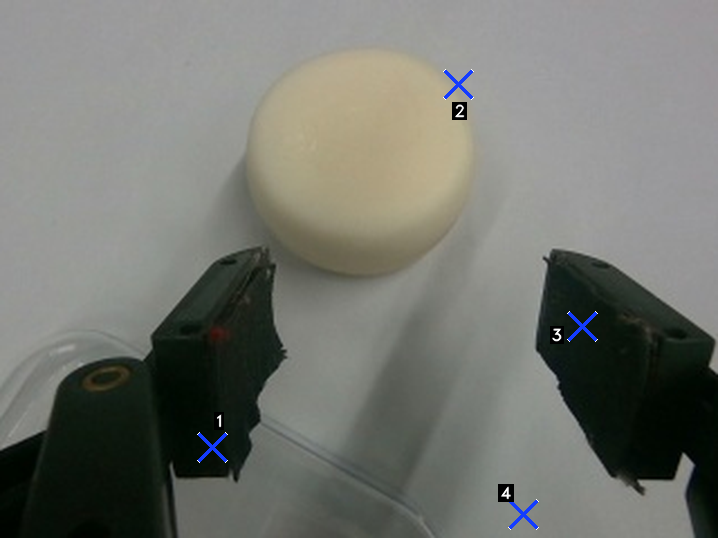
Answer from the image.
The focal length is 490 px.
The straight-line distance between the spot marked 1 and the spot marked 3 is 2.6 in.
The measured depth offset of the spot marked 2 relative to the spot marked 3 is 3.7 in.
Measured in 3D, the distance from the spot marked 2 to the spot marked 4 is 5.7 in.
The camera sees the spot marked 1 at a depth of 2.9 in.
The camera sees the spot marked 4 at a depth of 5.3 in.
